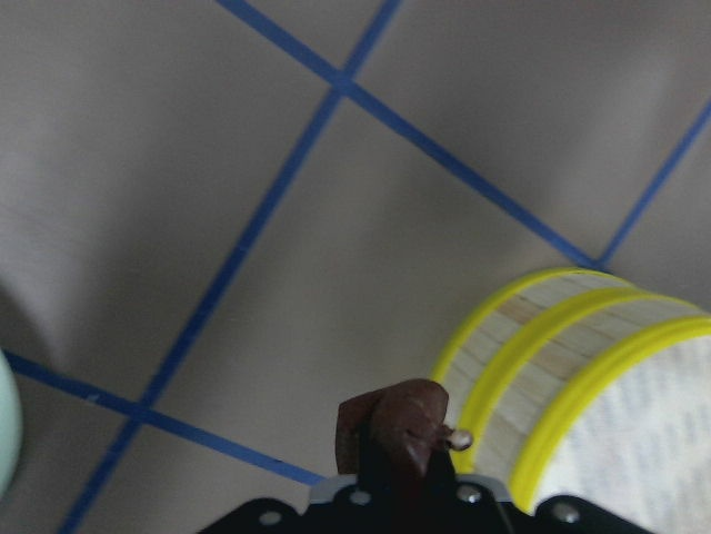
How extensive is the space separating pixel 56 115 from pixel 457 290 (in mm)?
287

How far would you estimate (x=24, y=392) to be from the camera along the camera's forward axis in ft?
1.005

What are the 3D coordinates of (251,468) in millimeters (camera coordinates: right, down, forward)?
(-78, 146, 371)

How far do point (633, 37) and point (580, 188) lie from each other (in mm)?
124

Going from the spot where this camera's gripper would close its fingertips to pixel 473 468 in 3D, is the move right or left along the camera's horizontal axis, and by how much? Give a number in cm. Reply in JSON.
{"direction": "right", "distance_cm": 5.5}

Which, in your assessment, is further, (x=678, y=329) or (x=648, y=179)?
(x=648, y=179)

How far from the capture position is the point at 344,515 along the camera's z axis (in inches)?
4.22

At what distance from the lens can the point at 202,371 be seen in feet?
1.124

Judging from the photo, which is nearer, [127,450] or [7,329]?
[7,329]

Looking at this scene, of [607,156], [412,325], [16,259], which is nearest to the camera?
[16,259]

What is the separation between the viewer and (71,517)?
0.332 meters

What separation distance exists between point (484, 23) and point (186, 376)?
31.6 centimetres

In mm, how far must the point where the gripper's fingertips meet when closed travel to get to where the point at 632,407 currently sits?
198

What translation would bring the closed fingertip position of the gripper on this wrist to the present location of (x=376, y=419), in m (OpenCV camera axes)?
(-0.007, -0.010, 0.001)

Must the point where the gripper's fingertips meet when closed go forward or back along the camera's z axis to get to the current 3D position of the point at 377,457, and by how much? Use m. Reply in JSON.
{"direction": "back", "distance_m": 0.026}

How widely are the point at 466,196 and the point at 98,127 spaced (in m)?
0.247

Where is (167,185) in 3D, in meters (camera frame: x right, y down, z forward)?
(-0.116, -0.049, 0.310)

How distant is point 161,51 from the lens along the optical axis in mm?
293

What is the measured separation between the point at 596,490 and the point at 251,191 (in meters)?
0.275

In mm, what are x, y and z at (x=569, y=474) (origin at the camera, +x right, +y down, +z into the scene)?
(118, 117, 289)

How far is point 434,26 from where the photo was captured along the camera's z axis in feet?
1.139

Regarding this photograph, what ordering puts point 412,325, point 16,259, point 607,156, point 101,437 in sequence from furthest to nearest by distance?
point 607,156
point 412,325
point 101,437
point 16,259

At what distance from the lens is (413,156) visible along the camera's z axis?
14.28 inches

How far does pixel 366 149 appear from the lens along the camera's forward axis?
1.146ft

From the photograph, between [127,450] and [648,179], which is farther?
[648,179]

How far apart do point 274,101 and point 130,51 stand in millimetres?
85

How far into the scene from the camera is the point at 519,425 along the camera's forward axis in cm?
29.0
